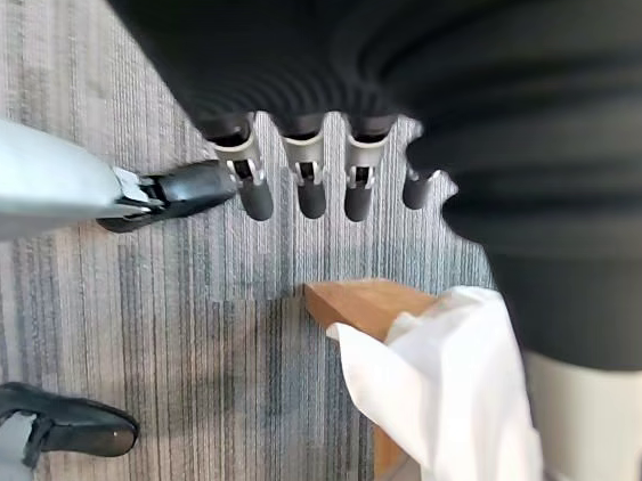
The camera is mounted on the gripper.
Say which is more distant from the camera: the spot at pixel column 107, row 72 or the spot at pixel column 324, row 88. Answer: the spot at pixel column 107, row 72
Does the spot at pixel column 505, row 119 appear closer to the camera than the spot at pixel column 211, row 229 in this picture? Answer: yes
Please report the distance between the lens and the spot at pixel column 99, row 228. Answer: approx. 50.8 cm
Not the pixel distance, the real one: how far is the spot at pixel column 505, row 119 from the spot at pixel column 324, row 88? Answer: approx. 4.0 cm
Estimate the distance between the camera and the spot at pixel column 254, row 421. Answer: approx. 56.9 cm
